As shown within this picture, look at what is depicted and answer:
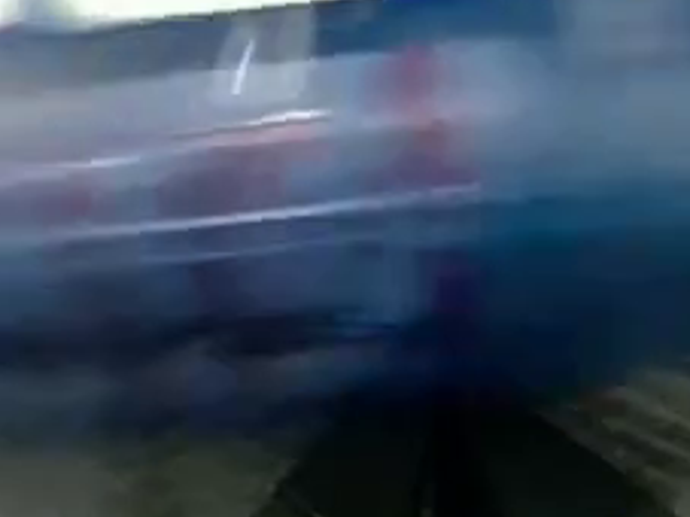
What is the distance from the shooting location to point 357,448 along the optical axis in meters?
0.082

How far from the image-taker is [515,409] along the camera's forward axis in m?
0.092

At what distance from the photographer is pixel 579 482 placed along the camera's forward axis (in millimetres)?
76

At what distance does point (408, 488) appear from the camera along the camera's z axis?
0.245 feet

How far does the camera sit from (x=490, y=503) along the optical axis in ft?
0.255
